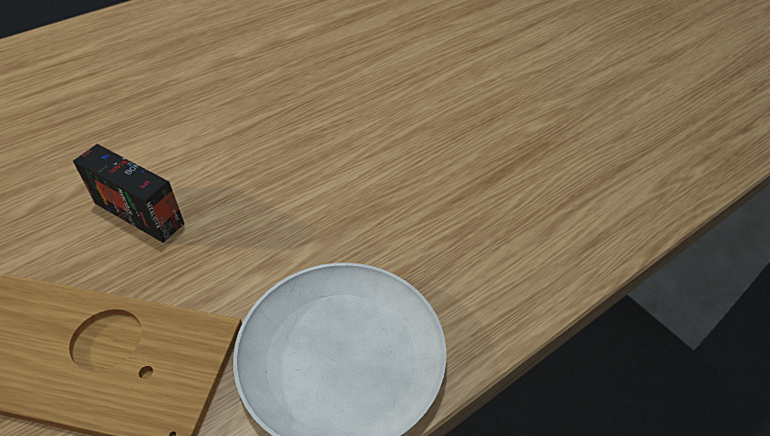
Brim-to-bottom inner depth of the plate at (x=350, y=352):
0.013 meters
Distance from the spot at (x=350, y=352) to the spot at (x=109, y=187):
0.223 meters
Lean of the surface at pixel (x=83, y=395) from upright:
90 degrees
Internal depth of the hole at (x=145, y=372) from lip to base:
0.006 meters
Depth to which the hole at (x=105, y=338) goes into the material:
0.007 meters
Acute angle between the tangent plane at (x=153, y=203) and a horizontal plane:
90 degrees
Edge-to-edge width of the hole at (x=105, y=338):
0.047 meters
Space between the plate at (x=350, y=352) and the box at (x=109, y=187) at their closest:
0.105 meters
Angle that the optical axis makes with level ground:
49 degrees
